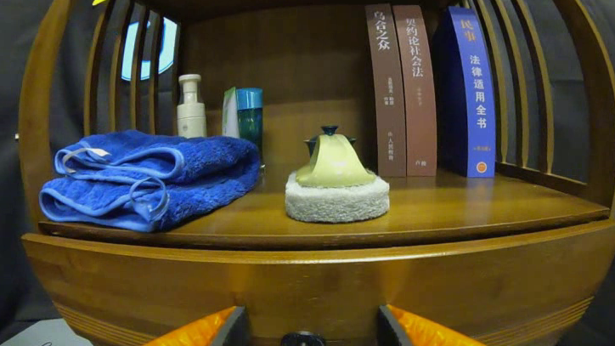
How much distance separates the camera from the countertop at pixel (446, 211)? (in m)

The camera is 0.177 meters from the countertop at pixel (446, 211).

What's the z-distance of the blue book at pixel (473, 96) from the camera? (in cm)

Roughly 28.3 centimeters.

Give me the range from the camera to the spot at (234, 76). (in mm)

It's about 484 millimeters away.

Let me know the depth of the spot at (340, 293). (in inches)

It's roughly 4.9 inches from the lens.

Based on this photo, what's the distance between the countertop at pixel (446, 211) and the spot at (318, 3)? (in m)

My estimate is 0.498 meters.

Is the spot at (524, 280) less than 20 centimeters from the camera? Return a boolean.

True

